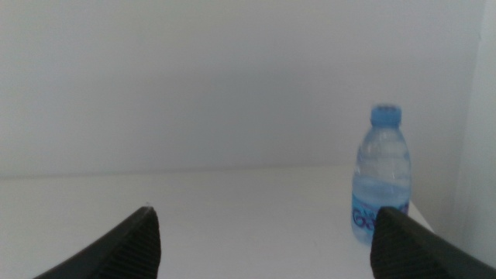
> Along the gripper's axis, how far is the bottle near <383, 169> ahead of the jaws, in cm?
25.0 cm
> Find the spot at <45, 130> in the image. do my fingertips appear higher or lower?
lower
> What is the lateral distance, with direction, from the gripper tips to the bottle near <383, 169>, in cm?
right 14.1 cm
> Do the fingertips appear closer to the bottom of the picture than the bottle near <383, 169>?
yes
